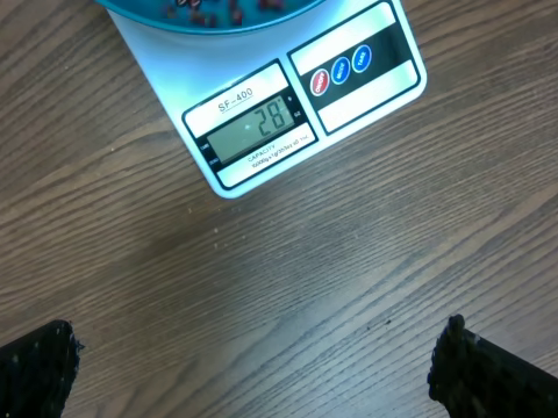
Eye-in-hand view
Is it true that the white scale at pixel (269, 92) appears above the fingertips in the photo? Yes.
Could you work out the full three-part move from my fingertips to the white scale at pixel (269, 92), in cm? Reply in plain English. Estimate: 0.5 cm right, 3.6 cm up and 16.5 cm forward.
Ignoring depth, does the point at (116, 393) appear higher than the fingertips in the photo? No.
